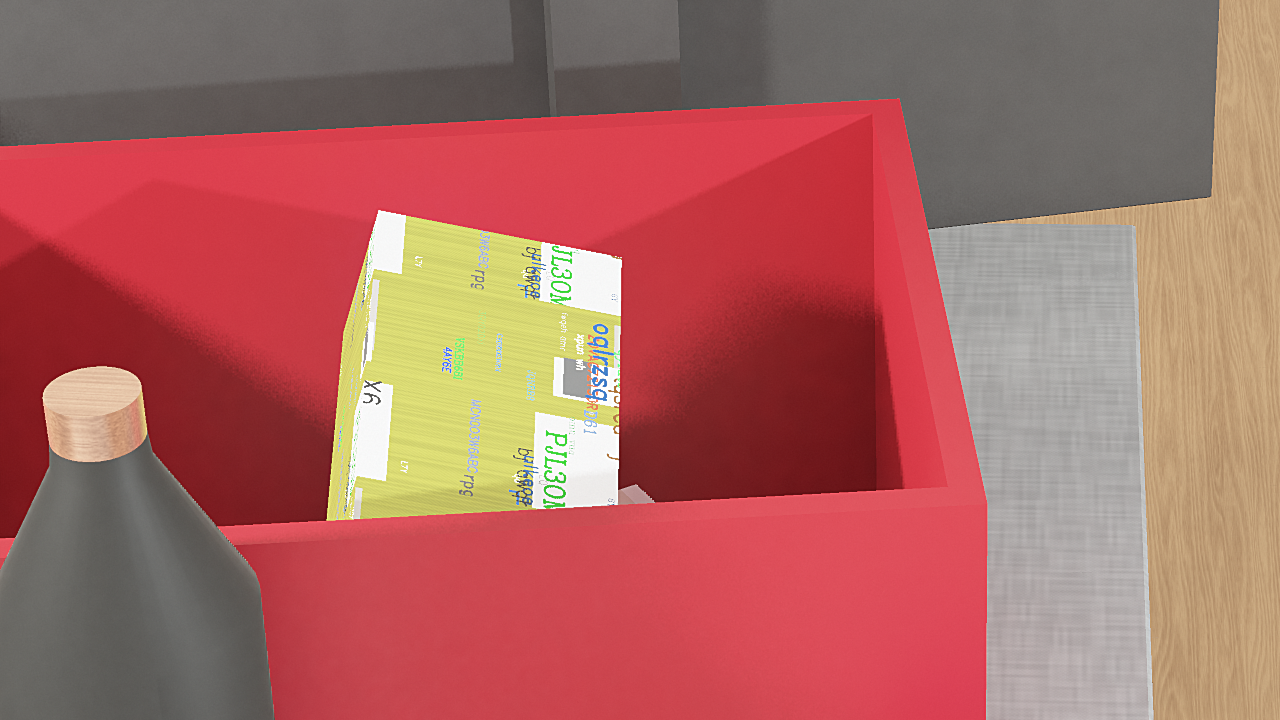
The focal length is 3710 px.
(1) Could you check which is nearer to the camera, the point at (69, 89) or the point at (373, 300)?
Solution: the point at (373, 300)
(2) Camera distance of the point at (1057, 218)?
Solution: roughly 3.51 meters
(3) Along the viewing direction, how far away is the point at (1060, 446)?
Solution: roughly 1.67 meters
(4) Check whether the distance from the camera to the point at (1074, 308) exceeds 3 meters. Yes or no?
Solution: no
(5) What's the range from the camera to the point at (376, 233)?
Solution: roughly 1.37 meters
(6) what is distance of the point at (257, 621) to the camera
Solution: roughly 1.17 meters
